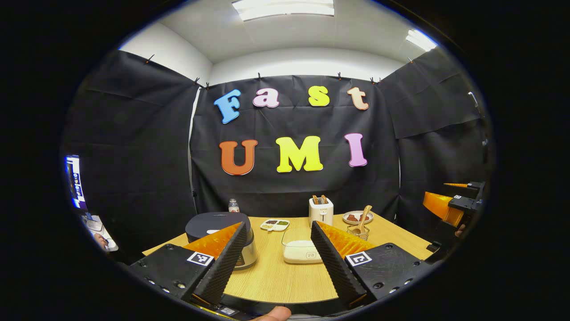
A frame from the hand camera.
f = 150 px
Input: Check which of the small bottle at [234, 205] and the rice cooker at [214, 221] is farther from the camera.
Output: small bottle
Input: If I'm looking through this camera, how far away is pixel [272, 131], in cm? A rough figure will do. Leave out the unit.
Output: 105
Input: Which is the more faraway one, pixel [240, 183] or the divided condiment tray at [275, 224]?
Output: pixel [240, 183]
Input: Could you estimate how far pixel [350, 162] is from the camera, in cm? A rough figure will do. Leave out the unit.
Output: 97
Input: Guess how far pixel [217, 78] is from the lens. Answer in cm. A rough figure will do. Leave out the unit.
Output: 129
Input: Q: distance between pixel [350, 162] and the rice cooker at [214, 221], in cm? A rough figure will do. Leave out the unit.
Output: 95
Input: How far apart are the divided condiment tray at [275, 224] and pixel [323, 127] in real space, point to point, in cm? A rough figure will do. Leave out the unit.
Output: 84
